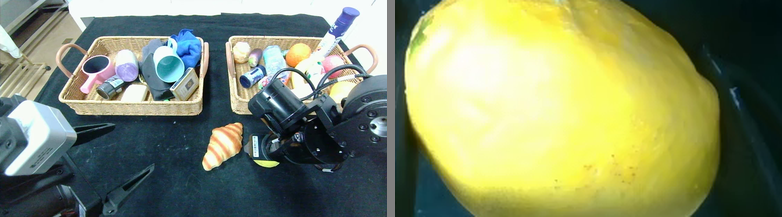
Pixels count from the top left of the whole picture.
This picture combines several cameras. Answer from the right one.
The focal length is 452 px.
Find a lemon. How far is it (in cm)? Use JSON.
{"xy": [563, 132], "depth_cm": 8.6}
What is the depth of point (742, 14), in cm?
12.9
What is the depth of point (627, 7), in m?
0.100
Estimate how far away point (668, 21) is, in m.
0.131
